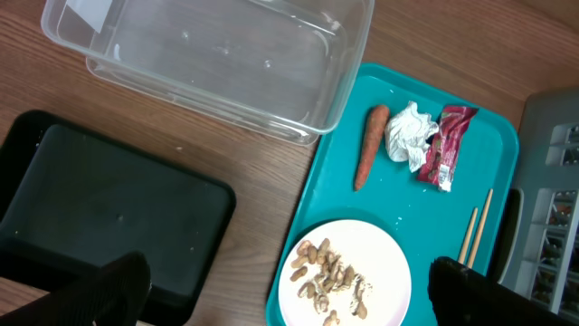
> Could a small rightward step, from the camera's view, help line the gripper up with the orange carrot?
Yes.
> Reading the picture upward from its lower edge, which comes last, the orange carrot or the red wrapper?
The orange carrot.
